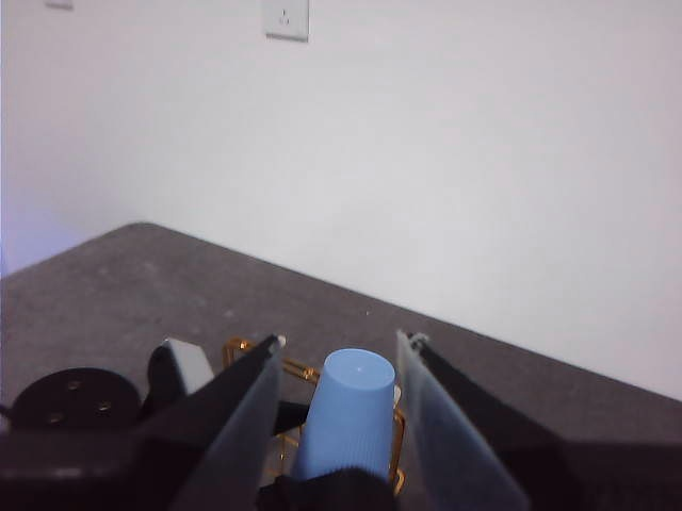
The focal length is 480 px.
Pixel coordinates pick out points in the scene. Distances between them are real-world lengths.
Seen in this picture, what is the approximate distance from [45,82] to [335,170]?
0.685 m

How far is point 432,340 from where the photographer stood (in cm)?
87.0

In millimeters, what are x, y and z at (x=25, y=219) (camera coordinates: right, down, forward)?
(-863, -91, 1285)

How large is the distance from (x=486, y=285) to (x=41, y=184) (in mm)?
1085

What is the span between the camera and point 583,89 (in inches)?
25.99

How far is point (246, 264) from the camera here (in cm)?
102.4

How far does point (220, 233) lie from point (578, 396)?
29.99 inches

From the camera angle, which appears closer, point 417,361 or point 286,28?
point 417,361

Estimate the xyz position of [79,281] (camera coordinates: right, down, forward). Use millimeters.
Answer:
(-508, 52, 910)

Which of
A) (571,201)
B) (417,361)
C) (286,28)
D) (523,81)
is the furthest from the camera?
(286,28)

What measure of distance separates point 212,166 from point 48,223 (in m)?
0.582

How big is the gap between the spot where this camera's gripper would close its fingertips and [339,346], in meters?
0.719

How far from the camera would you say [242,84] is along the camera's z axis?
0.865 metres

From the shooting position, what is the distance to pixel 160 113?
0.964 metres

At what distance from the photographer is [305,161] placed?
0.888m

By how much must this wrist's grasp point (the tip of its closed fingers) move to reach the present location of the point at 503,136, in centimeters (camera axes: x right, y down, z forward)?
(23.2, -20.8, 60.7)

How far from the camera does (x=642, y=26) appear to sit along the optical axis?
602mm

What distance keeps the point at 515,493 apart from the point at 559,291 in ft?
2.632

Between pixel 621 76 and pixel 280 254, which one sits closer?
pixel 621 76

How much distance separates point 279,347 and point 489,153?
2.271 ft

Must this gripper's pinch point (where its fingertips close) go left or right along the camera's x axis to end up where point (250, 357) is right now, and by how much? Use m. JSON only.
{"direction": "left", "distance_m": 0.024}

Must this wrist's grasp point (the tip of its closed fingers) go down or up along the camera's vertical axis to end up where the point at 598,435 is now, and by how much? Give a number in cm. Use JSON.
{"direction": "down", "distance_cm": 24.0}

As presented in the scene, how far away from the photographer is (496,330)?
887 mm

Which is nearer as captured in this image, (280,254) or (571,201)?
(571,201)

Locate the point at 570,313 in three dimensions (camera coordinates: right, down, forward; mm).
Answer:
(372, 100, 811)

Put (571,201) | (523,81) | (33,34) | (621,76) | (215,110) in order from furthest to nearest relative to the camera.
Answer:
(33,34)
(215,110)
(571,201)
(523,81)
(621,76)

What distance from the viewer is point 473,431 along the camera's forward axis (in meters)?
0.083
